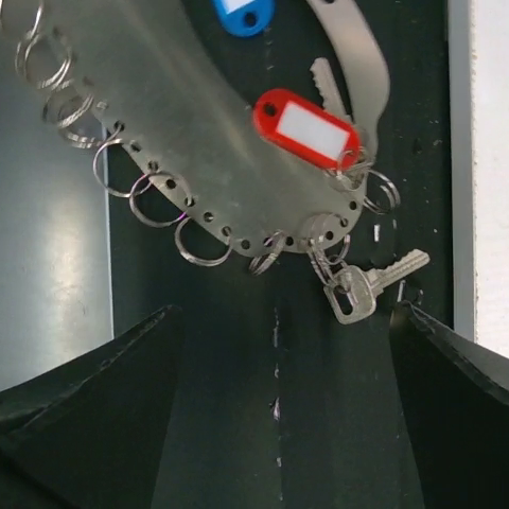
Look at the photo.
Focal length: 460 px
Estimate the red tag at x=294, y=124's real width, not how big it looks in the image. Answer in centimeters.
2.0 cm
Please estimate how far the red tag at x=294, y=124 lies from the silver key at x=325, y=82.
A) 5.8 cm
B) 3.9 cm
B)
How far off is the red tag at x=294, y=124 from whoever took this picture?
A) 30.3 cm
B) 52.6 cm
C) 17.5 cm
C)
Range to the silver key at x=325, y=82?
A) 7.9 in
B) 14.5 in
A)
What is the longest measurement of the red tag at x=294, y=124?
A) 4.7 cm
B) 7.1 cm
A)
